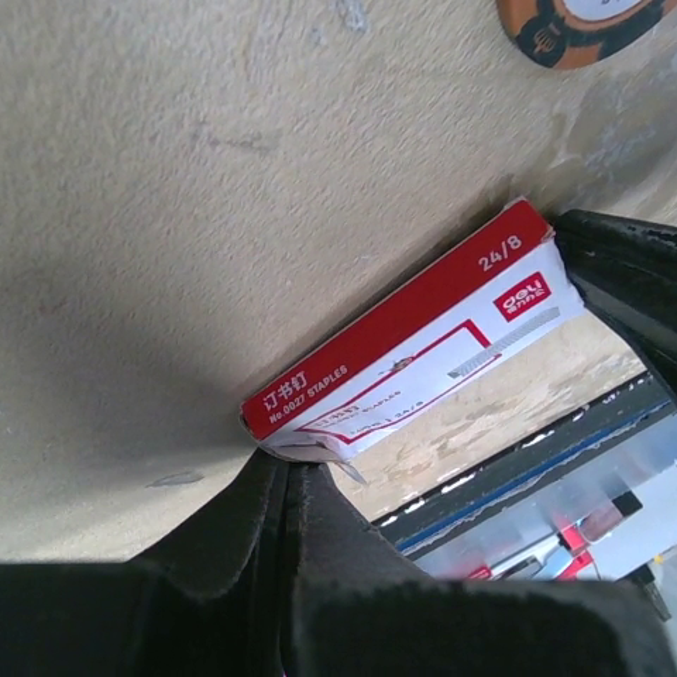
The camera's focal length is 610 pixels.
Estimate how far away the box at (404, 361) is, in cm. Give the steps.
Real span ≈ 6.6 cm
Edges: (279, 455), (556, 250)
Span in the image = √((556 - 279)² + (455 - 250)²) = 345 px
Distance from the camera = focal length × real span / span in the image = 610 × 6.6 / 345 = 11.7 cm
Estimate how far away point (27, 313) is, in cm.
8.0
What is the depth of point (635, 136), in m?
0.118
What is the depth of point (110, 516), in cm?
14.0
